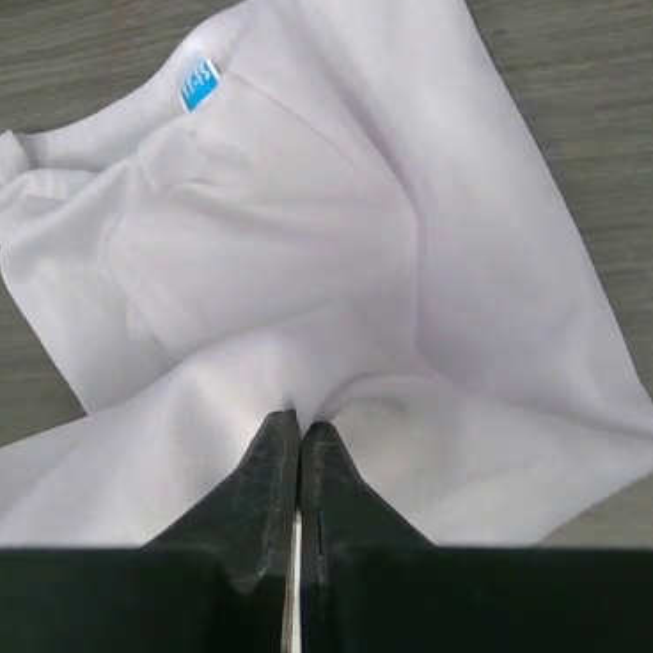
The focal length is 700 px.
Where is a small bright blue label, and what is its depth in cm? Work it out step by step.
Location: (201, 80)
Endpoints: (185, 105), (213, 64)
Apparent size = √((213 − 185)² + (105 − 64)²) = 50 px
Physical size ≈ 1.8 cm
Depth = focal length × physical size / apparent size = 700 × 1.8 / 50 = 25.2 cm
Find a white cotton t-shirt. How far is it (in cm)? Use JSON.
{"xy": [316, 222], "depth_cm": 24.3}
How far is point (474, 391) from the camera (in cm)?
24.1
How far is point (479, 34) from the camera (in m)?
0.238
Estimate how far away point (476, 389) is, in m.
0.241
